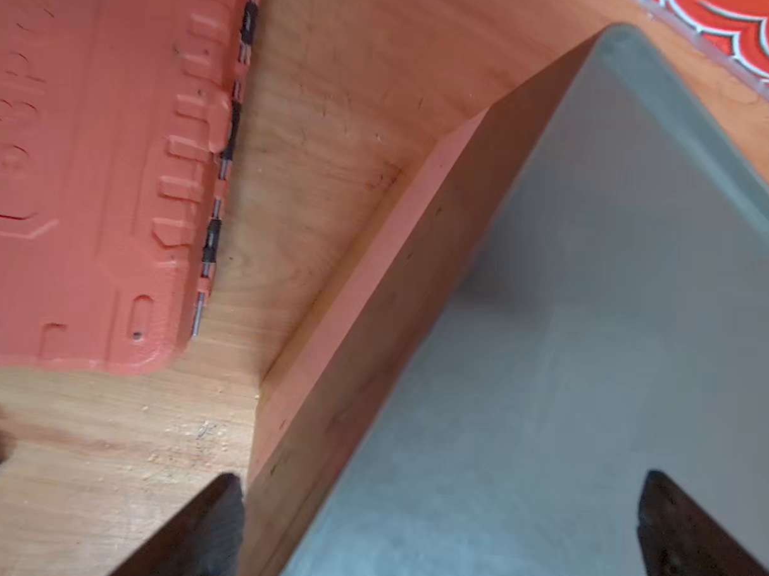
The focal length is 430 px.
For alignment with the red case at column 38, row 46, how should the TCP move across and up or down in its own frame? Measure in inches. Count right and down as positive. (-7.6, -3.1)
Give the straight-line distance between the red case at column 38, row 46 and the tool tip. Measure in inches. 10.4
